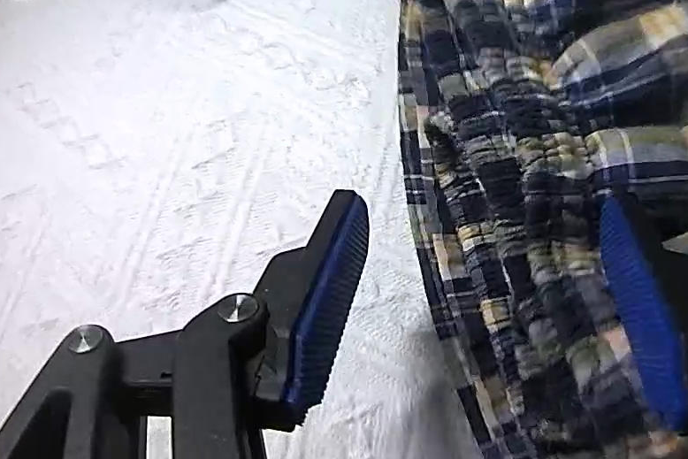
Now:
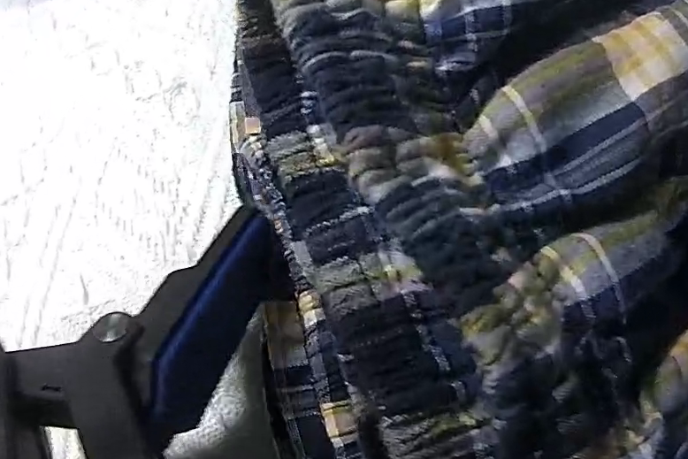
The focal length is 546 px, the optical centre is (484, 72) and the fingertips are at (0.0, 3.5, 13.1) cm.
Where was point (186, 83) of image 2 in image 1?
[357, 78]
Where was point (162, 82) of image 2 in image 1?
[336, 77]
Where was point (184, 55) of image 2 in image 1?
[352, 57]
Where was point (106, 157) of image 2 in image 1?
[293, 132]
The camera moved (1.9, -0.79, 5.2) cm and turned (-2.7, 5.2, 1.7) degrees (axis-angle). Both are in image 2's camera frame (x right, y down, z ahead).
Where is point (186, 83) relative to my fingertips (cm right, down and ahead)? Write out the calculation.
Same point in image 1: (357, 78)
Lens distortion: too large to triangulate
Depth ≈ 13.2 cm
Right of the camera ≈ -8.1 cm
Down from the camera ≈ 0.3 cm
From the fingertips = (right, down, depth) - fingertips = (-8.1, 0.3, 13.2) - (0.0, 3.5, 13.1) = (-8.1, -3.2, 0.1) cm
Between the fingers? no
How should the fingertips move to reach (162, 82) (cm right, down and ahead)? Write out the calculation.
Same point in image 1: (336, 77)
Lens distortion: too large to triangulate
Depth ≈ 13.0 cm
Right of the camera ≈ -8.8 cm
Down from the camera ≈ 0.3 cm
From the fingertips = (right, down, depth) - fingertips = (-8.8, 0.3, 13.0) - (0.0, 3.5, 13.1) = (-8.8, -3.2, -0.1) cm
Between the fingers? no
